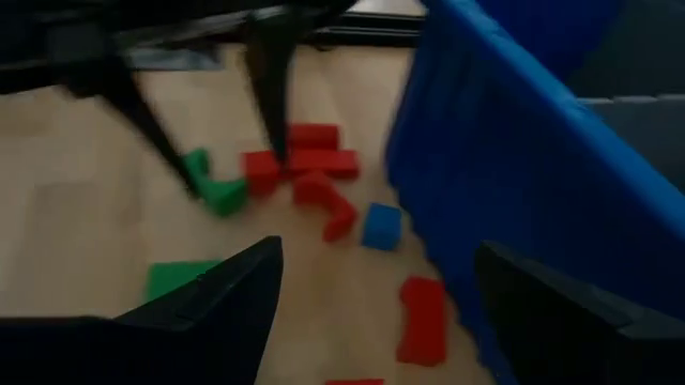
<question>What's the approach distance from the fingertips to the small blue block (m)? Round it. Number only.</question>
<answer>0.19</answer>
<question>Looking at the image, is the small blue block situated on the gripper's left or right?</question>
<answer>right</answer>
